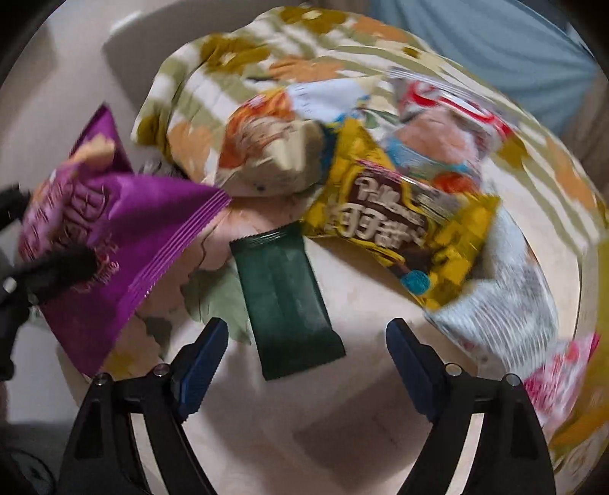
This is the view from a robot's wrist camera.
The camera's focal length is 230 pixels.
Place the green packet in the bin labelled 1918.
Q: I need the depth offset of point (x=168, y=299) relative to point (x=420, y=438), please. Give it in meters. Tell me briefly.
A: 0.051 m.
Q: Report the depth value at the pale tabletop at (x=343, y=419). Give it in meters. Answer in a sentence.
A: I'd say 0.119 m.
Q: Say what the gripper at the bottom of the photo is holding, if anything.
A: Nothing
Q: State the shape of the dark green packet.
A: Flat and rectangular
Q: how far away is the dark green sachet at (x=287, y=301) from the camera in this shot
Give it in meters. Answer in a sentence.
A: The dark green sachet at (x=287, y=301) sits about 0.150 m away.
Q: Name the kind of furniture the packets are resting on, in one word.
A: Table
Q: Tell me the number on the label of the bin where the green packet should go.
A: The green packet should go in the bin labelled 1918.
